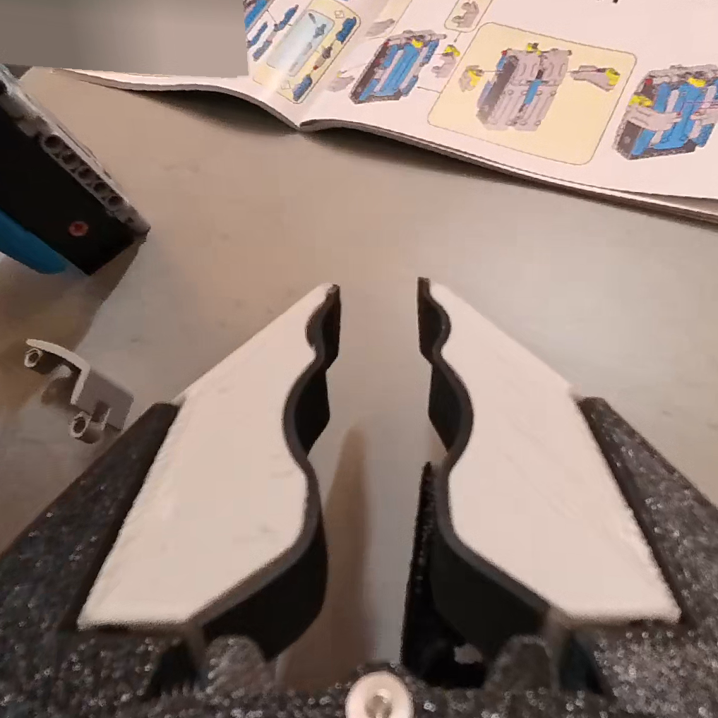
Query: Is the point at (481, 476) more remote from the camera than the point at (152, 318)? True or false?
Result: False
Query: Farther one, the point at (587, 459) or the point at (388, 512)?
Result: The point at (388, 512)
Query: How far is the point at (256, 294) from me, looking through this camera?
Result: 21.9 cm
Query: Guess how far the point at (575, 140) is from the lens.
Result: 20.4 cm
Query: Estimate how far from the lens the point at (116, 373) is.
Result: 22.1 cm
